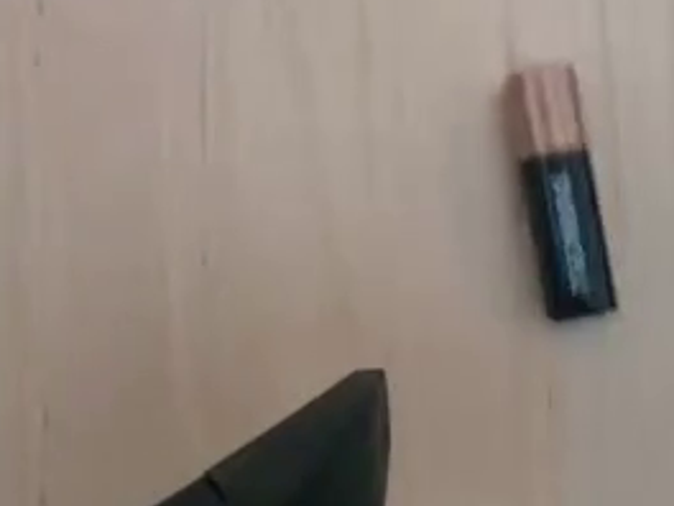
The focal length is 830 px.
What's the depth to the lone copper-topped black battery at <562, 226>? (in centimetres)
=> The camera is 14.9cm from the lone copper-topped black battery at <562, 226>.
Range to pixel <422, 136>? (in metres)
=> Maybe 0.161m.
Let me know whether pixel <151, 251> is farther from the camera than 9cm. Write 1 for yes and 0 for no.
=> 1
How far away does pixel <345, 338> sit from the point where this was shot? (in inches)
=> Depth: 6.2in.
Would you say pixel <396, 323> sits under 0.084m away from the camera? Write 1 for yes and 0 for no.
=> 0
